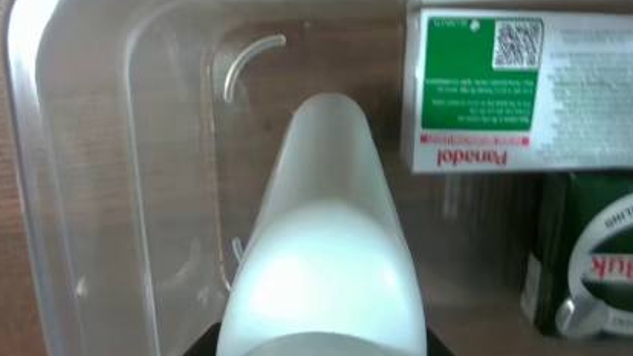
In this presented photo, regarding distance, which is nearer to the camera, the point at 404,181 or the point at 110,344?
the point at 404,181

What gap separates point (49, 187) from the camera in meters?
0.197

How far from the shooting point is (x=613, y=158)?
0.511ft

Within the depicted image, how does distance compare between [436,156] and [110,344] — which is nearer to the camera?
[436,156]

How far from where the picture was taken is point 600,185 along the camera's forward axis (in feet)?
0.526

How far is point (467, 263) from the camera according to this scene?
0.199m

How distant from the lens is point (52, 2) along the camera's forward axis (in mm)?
177

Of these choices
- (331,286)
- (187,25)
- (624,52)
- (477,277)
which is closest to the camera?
(331,286)

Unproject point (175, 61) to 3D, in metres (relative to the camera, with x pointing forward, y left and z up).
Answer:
(0.182, 0.052, 0.043)

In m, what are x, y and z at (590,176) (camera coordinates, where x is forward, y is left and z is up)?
(0.160, -0.090, 0.000)

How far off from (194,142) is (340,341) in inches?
5.23

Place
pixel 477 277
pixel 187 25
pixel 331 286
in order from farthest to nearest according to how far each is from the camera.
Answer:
pixel 477 277, pixel 187 25, pixel 331 286

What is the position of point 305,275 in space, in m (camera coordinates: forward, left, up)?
(0.075, 0.002, -0.015)

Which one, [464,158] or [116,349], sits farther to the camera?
[116,349]

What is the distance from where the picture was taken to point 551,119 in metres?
0.152

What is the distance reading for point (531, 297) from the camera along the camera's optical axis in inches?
7.48

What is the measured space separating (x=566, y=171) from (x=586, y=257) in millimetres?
30

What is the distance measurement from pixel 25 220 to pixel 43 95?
0.172ft

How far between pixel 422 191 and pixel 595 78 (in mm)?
71

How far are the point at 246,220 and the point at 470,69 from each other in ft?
0.334

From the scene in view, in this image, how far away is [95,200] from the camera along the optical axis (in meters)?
0.197

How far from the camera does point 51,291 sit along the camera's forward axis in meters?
0.209

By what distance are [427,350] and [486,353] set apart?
15.1 centimetres
